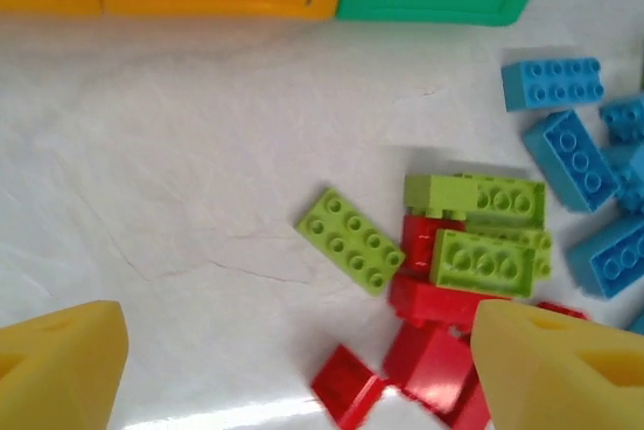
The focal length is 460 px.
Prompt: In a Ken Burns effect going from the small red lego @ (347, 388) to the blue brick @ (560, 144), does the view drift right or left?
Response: right

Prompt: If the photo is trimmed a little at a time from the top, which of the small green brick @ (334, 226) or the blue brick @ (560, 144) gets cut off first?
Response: the blue brick

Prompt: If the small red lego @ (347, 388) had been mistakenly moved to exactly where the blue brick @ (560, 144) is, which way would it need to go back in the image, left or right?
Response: left

